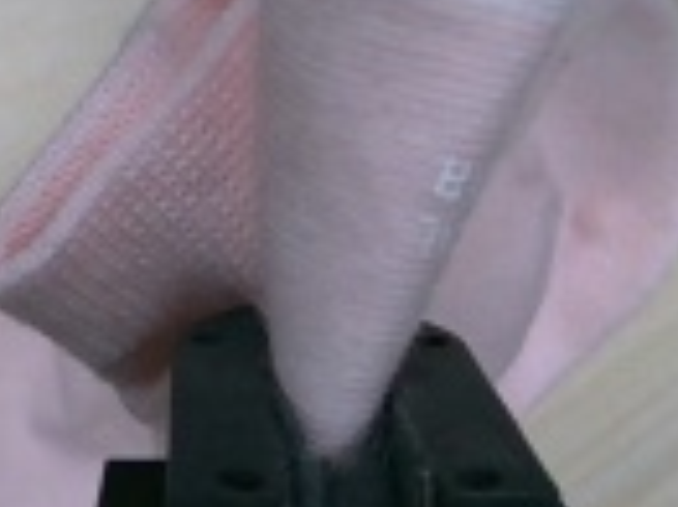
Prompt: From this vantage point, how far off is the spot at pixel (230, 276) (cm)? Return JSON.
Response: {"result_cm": 12.1}

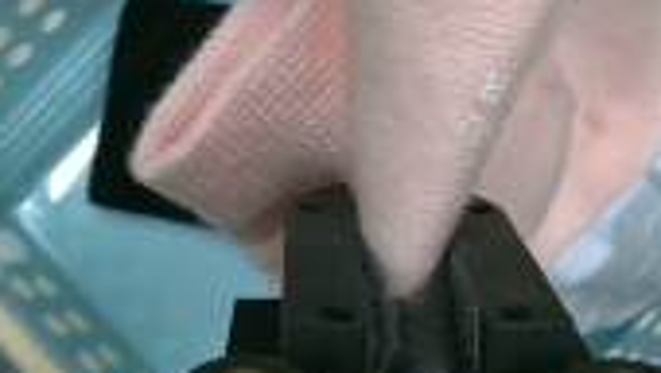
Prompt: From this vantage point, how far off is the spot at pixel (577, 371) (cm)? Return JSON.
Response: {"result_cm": 7.6}

